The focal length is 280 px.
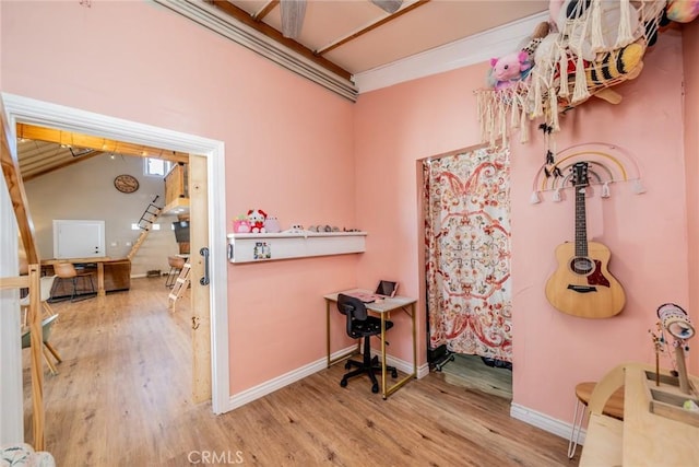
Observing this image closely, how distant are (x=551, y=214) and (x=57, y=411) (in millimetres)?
4075

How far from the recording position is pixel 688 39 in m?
1.45

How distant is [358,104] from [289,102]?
3.04 feet

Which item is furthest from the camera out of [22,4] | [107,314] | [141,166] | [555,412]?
[141,166]

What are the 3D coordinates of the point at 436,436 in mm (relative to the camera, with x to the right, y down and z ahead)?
(600, 1403, 1905)

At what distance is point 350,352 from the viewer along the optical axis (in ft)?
10.4

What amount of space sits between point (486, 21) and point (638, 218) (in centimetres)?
180

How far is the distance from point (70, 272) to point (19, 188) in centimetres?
577

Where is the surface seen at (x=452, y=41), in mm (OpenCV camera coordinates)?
(913, -1701, 2441)

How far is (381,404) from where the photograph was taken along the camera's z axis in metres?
2.28

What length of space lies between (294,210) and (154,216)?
9876mm

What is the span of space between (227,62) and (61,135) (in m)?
2.84

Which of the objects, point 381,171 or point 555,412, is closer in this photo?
point 555,412

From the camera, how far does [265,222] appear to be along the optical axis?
242 cm

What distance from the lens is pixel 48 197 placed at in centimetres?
810

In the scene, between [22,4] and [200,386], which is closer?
[22,4]

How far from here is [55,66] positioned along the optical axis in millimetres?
1552

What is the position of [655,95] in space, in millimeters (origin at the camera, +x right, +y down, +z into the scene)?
(1770, -795, 1594)

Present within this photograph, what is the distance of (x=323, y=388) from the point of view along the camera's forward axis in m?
2.52

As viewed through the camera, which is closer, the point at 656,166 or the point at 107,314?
the point at 656,166

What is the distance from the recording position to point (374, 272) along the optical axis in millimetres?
3104

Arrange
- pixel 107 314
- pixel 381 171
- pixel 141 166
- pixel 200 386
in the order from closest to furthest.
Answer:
1. pixel 200 386
2. pixel 381 171
3. pixel 107 314
4. pixel 141 166

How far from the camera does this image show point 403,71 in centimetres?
280
